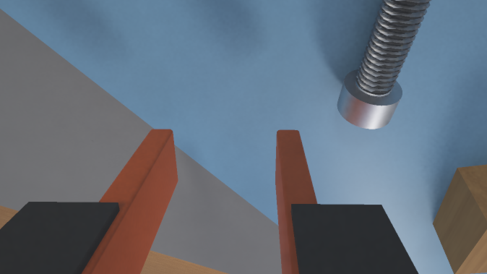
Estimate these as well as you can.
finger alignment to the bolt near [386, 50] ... Right 4.0 centimetres, then up 3.4 centimetres
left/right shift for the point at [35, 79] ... Left 5.8 centimetres
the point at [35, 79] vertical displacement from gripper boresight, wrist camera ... Up 2.1 centimetres
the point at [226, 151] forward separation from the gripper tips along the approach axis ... 1.9 centimetres
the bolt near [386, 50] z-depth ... 7.5 centimetres
